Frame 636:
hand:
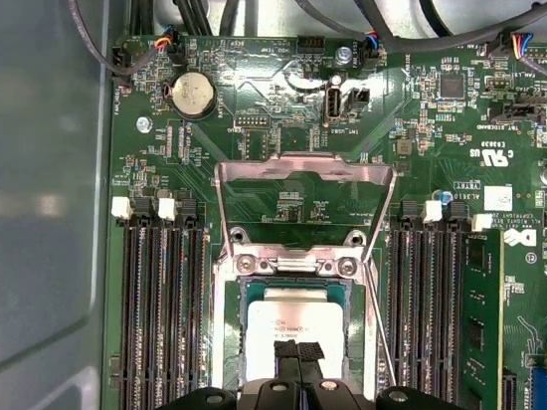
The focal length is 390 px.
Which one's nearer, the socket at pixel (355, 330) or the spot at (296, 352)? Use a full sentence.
Of the socket at pixel (355, 330) and the spot at (296, 352), the shallower in depth is the spot at (296, 352).
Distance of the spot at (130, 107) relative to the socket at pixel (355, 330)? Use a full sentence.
The real-world distance between the socket at pixel (355, 330) and the spot at (130, 107) is approximately 0.150 metres.
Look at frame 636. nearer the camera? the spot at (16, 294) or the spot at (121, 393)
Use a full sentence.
Measured from the camera, the closer of the spot at (16, 294) and the spot at (121, 393) is the spot at (16, 294).
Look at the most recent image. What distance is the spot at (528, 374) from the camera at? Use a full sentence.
Seen from the camera, the spot at (528, 374) lies at a depth of 0.182 metres.
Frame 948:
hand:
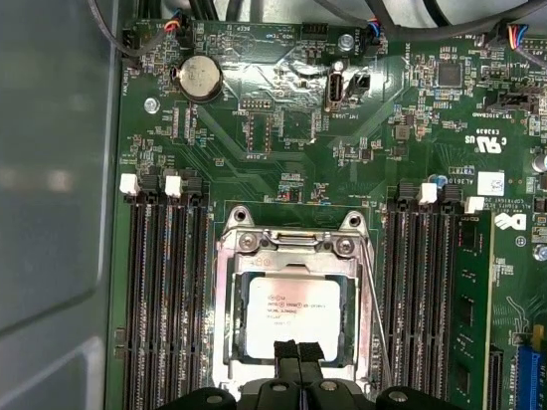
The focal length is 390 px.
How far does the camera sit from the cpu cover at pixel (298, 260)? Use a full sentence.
The cpu cover at pixel (298, 260) has a depth from the camera of 0.185 metres.
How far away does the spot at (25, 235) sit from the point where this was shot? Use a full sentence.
The spot at (25, 235) lies at roughly 0.131 metres from the camera.
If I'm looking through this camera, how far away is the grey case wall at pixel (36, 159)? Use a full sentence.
Along the camera's viewing axis, the grey case wall at pixel (36, 159) is 0.135 metres out.
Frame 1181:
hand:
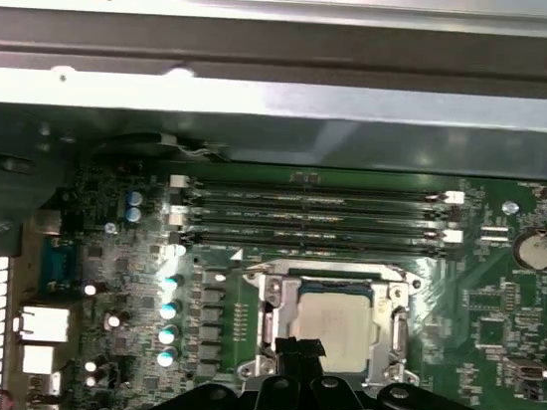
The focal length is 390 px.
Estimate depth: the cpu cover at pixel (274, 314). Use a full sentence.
In this image, the depth of the cpu cover at pixel (274, 314) is roughly 0.217 metres.
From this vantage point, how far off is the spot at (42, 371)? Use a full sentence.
The distance from the camera to the spot at (42, 371) is 0.196 metres.
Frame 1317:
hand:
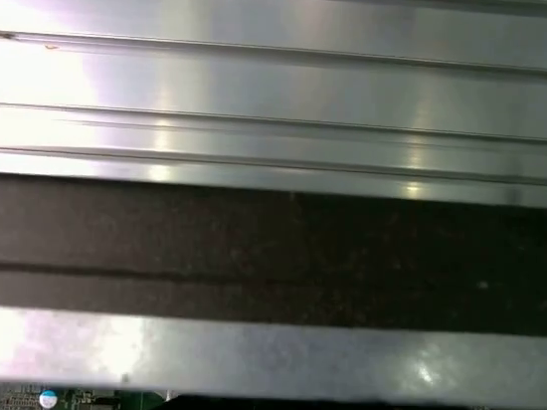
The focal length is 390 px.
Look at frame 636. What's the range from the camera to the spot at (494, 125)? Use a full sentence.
Looking through the camera, the spot at (494, 125) is about 0.185 metres away.
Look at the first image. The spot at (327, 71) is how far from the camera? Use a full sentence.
From where the picture was taken, the spot at (327, 71) is about 0.187 metres away.
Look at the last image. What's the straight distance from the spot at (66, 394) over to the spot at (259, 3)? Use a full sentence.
Between the spot at (66, 394) and the spot at (259, 3), the distance is 0.220 metres.
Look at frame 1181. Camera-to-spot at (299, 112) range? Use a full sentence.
Looking through the camera, the spot at (299, 112) is about 0.077 metres away.
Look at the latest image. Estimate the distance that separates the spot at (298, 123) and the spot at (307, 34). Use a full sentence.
The distance separating the spot at (298, 123) and the spot at (307, 34) is roughly 0.050 metres.
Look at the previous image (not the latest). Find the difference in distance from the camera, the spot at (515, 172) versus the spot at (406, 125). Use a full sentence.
The difference in camera distance, the spot at (515, 172) minus the spot at (406, 125), is 0.133 metres.
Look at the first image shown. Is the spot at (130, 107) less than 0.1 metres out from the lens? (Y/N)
N
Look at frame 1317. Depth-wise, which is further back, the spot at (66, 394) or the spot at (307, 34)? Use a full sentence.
Between the spot at (66, 394) and the spot at (307, 34), the greater distance from the camera belongs to the spot at (307, 34).
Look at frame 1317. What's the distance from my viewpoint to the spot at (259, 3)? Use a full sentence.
Looking through the camera, the spot at (259, 3) is about 0.219 metres away.
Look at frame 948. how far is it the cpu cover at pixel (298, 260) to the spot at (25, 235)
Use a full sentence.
The cpu cover at pixel (298, 260) and the spot at (25, 235) sit about 0.111 metres from each other.
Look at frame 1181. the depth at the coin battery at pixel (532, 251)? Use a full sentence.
The scene depth at the coin battery at pixel (532, 251) is 0.219 metres.
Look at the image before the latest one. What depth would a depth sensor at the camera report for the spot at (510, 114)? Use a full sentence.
The distance between the lens and the spot at (510, 114) is 0.077 metres.
